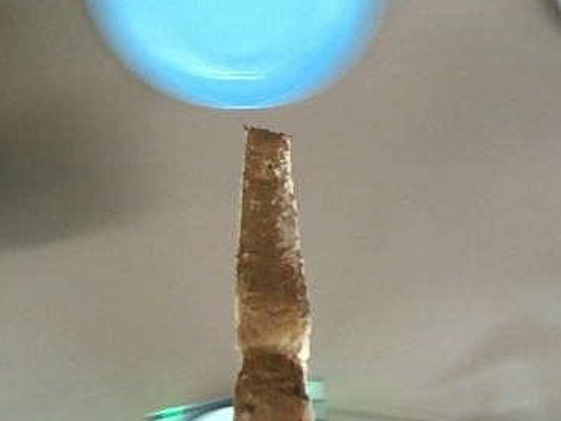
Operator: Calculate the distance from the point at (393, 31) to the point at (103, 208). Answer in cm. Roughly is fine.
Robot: approx 29 centimeters
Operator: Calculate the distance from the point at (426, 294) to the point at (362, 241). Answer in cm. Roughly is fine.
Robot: approx 12 centimeters
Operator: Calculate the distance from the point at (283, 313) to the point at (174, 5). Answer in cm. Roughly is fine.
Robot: approx 38 centimeters
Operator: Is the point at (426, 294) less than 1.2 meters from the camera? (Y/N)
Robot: Y
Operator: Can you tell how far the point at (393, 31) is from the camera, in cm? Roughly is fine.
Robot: About 51 centimeters from the camera.
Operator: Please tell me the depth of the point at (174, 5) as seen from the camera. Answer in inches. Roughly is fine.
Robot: Its depth is about 18 inches.
